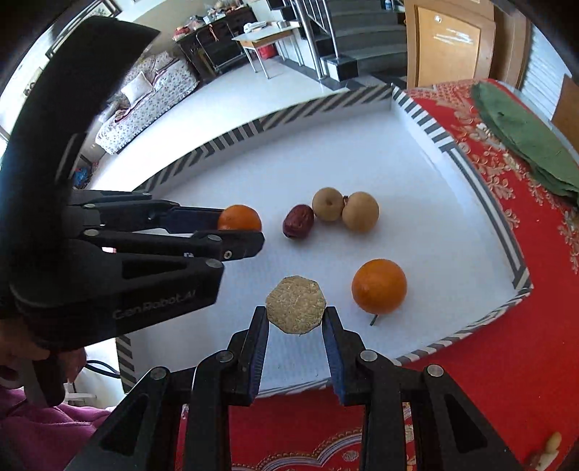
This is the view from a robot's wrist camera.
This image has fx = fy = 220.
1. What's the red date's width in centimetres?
2.0
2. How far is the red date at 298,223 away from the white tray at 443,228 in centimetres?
11.2
